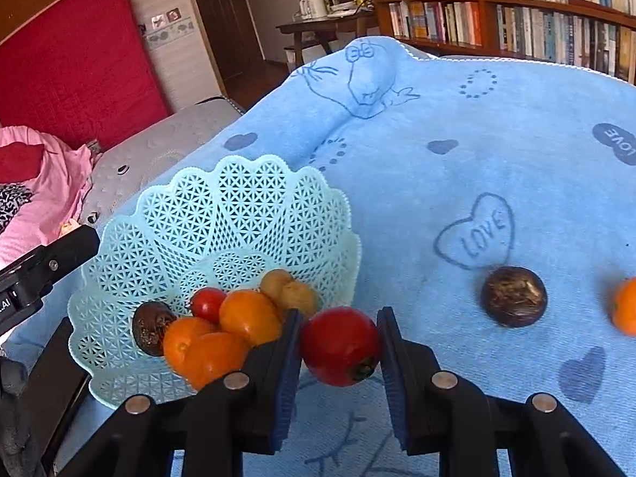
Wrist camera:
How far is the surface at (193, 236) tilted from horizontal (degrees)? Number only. 42
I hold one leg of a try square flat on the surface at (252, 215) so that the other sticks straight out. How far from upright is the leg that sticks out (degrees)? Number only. 42
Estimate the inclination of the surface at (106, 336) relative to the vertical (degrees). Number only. 33
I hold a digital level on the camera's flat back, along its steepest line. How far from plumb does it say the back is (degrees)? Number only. 44
